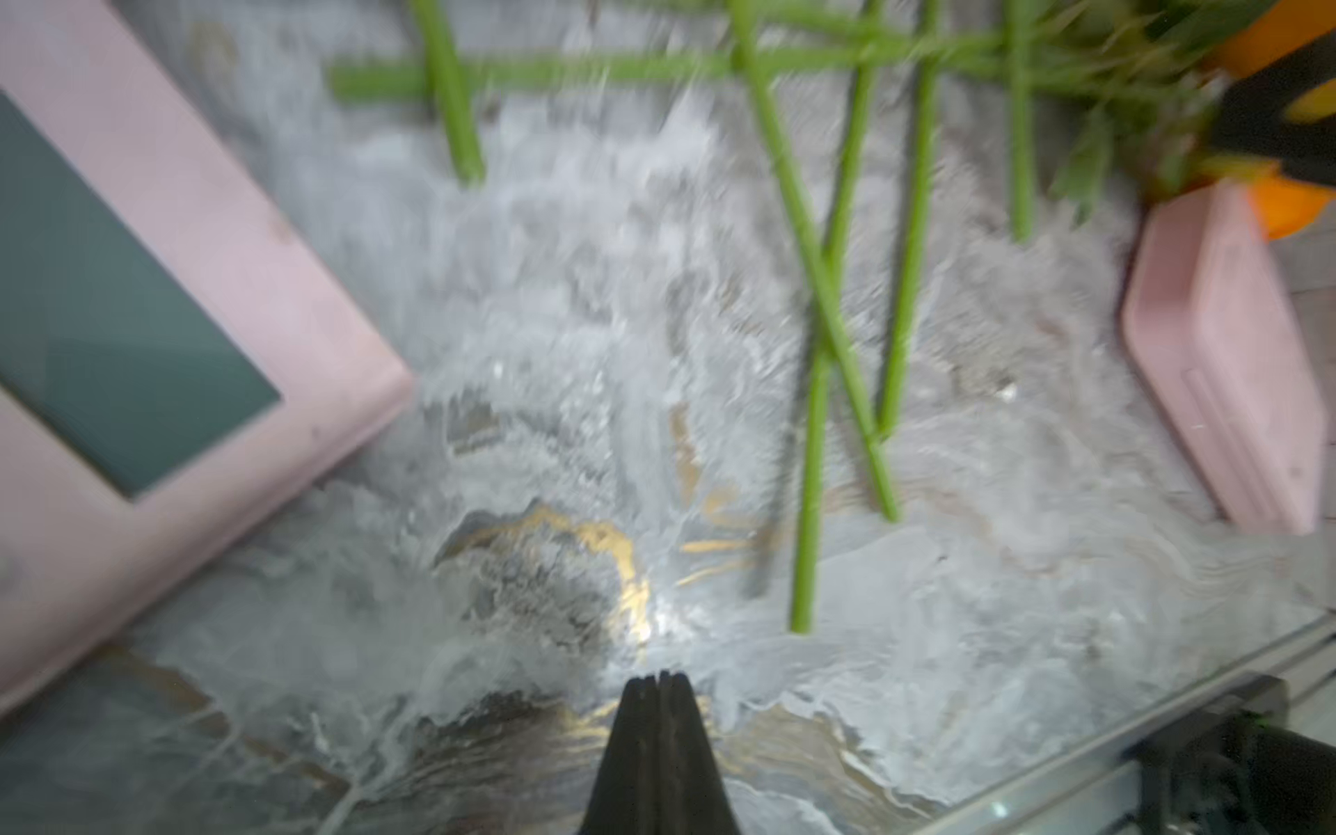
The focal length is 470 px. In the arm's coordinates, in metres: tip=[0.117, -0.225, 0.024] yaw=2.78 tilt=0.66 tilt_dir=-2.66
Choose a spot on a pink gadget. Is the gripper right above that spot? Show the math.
Pink gadget: pixel (180, 361)
Spot straight below the gripper: (620, 651)
Error right in the image ~ -0.079 m
Error up in the image ~ 0.061 m
Image right, in the arm's axes = (cos(yaw), sin(yaw)) = (cos(2.78), sin(2.78)) = (-0.935, 0.354)
Image up, in the arm's axes = (-sin(yaw), cos(yaw)) = (-0.354, -0.935)
Move = error right * image right + error up * image up = -0.079 * (-0.935, 0.354) + 0.061 * (-0.354, -0.935) = (0.052, -0.085) m
Target = tip + move = (0.117, -0.225) + (0.052, -0.085) = (0.169, -0.310) m
Length of the move = sqrt(0.052**2 + (-0.085)**2) = 0.100 m
Lined up (within 0.02 m)? 0.100 >= 0.02, so no
